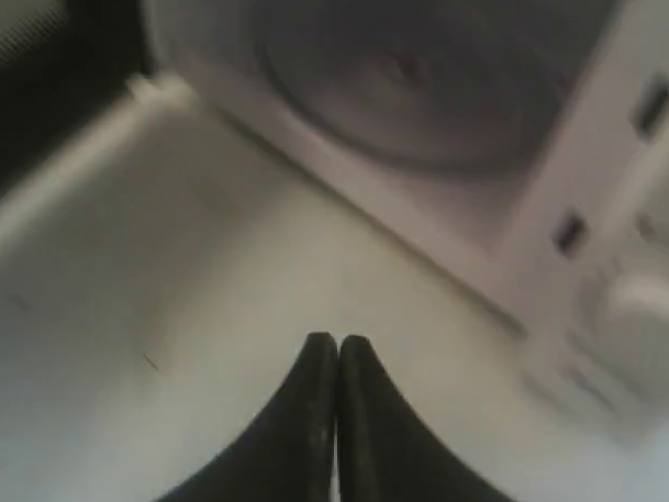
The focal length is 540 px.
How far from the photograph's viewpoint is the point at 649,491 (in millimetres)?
334

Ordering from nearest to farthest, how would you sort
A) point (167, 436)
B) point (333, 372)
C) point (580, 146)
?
point (333, 372)
point (580, 146)
point (167, 436)

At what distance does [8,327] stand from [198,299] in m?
0.111

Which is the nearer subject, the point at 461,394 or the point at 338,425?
the point at 338,425

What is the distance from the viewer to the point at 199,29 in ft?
1.206

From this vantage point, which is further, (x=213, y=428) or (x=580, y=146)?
(x=213, y=428)

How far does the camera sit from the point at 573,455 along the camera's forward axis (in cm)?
34.1

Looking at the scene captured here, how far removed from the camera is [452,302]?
0.395 meters

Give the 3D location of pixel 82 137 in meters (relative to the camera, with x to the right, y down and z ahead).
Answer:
(-0.200, -0.090, 0.432)

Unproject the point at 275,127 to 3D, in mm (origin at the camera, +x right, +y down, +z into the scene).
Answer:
(-41, -86, 375)

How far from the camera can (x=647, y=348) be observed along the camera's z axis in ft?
0.878

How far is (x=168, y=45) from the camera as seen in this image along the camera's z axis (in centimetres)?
39.0

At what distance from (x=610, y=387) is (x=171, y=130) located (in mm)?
374

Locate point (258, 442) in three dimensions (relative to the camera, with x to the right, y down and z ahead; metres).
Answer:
(-0.010, 0.026, 0.076)

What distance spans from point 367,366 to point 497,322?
1.017ft

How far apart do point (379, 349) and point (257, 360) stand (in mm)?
81

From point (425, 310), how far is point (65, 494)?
0.242m

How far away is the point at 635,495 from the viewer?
13.02 inches

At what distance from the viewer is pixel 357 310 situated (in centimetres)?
38.0

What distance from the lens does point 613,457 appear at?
0.344 metres

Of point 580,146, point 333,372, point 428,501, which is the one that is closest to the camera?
point 428,501

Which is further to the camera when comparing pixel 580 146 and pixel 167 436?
pixel 167 436

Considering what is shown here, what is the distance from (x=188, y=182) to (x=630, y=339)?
320mm
